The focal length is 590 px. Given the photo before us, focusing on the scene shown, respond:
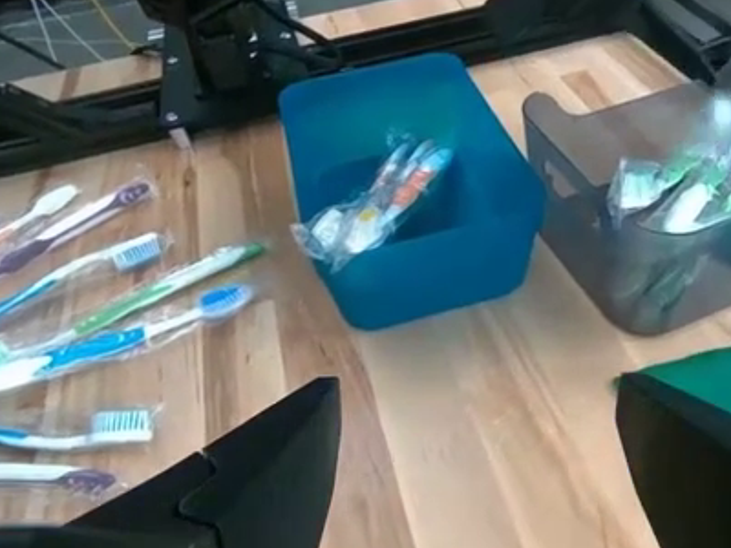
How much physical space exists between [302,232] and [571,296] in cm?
15.6

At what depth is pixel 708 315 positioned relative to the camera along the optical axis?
30.0 cm

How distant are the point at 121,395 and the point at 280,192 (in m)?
0.18

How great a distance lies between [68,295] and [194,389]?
0.13 meters

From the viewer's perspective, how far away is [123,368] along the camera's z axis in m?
0.35

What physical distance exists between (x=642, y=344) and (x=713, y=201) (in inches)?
3.25

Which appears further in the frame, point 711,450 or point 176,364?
point 176,364

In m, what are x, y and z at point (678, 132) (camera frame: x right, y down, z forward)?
(0.211, -0.096, 0.377)

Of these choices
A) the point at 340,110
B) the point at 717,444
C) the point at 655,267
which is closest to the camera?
the point at 717,444

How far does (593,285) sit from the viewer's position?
0.31 metres

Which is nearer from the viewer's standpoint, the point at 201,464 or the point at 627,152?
the point at 201,464

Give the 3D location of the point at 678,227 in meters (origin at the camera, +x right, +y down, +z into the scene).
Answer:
(0.140, -0.021, 0.250)

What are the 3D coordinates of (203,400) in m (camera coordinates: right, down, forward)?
(-0.085, 0.068, 0.323)

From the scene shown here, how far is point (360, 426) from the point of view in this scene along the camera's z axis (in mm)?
294

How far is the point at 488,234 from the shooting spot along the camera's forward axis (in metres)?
0.30

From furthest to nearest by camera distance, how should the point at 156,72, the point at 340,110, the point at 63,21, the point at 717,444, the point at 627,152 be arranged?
the point at 63,21 → the point at 156,72 → the point at 340,110 → the point at 627,152 → the point at 717,444

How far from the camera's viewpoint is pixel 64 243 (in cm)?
44.0

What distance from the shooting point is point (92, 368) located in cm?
35.2

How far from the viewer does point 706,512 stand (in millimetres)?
72

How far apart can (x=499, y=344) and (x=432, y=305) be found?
0.143ft

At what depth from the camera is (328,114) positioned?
0.43 meters

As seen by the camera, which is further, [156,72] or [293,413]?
[156,72]

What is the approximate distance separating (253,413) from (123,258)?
166mm
